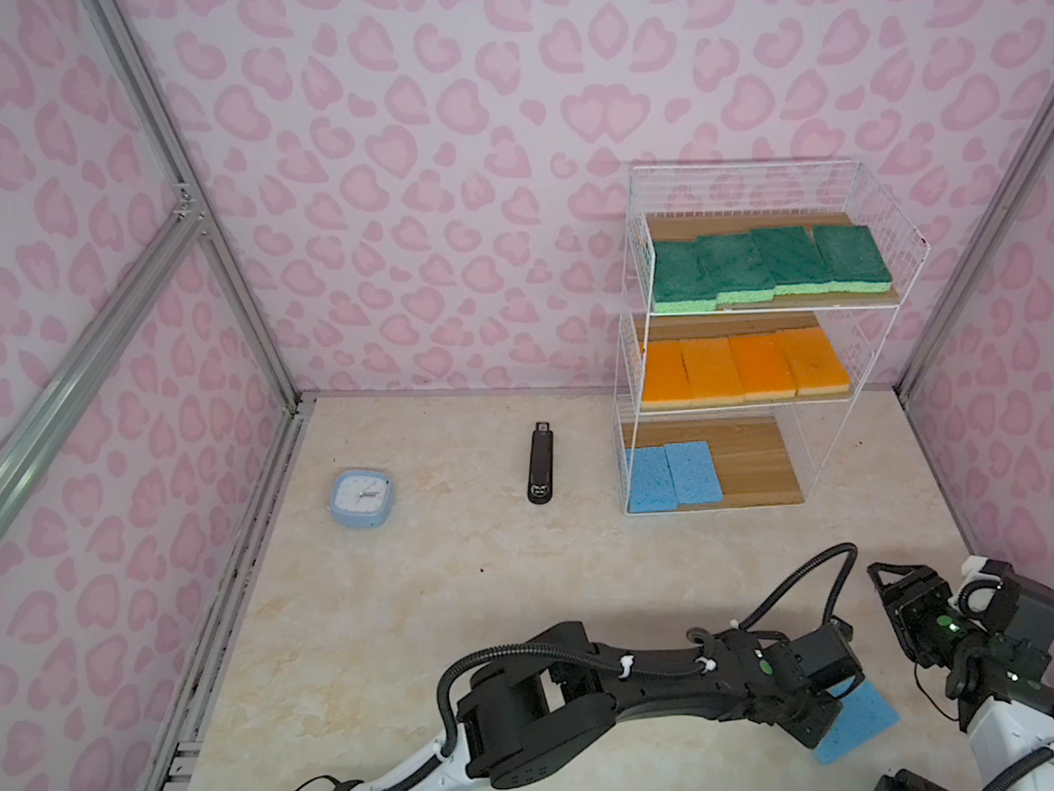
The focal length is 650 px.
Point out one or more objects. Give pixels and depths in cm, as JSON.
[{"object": "blue square timer", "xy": [360, 499], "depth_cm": 103.8}, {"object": "black stapler", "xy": [541, 442], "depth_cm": 113.9}, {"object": "white wire wooden shelf", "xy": [760, 300], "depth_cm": 74.1}]
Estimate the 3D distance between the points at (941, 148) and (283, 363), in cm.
112.7
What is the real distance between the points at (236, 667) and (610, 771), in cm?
53.2
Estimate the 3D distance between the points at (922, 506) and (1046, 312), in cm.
33.7
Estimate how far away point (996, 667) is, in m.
0.602
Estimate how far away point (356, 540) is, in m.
1.033
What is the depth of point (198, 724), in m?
0.870
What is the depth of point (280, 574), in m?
1.004
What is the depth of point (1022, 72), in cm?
84.3
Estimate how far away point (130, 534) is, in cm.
84.4
